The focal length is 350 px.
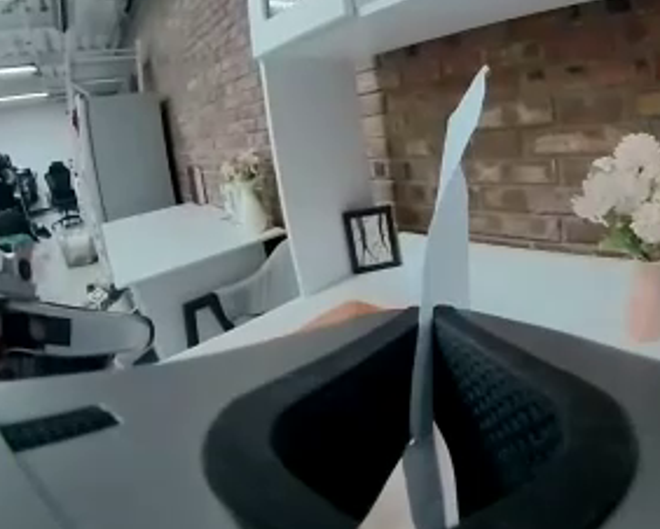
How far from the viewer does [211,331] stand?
4.238 feet

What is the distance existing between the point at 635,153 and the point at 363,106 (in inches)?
28.24

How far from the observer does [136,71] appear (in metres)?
3.040

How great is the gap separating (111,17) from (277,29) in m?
4.015

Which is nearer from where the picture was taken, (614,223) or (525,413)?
(525,413)

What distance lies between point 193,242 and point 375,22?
122.2 cm

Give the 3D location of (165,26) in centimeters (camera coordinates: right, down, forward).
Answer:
(-127.8, -154.2, 214.3)

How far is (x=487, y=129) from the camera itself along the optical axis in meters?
0.632

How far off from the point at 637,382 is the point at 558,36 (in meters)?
0.643

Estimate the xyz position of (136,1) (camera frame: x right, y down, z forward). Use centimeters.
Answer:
(-206.3, -230.3, 278.0)

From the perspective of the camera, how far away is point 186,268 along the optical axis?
123.5 cm

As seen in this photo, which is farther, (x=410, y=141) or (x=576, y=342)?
(x=410, y=141)

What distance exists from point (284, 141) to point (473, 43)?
0.446 meters

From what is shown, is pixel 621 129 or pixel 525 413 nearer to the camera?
pixel 525 413

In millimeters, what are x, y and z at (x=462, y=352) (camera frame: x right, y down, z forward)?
(35, 26, 98)

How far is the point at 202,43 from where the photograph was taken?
1.652 metres

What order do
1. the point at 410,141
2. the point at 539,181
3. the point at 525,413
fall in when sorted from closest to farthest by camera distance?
1. the point at 525,413
2. the point at 539,181
3. the point at 410,141

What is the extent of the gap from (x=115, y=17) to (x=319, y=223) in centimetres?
406.8

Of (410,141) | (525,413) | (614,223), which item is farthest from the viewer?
(410,141)

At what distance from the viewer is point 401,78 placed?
2.466ft

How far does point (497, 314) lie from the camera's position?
59.3 cm

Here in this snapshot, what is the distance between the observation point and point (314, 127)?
0.748 m

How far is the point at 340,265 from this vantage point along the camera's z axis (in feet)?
2.856
